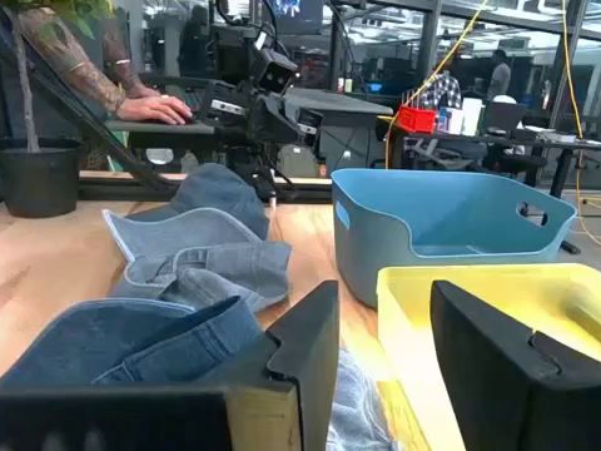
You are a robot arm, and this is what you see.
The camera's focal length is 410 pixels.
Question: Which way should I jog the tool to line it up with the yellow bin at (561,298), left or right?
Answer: Right.

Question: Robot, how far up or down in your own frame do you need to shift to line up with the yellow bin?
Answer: 183 mm down.

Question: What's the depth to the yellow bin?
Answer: 459 mm.

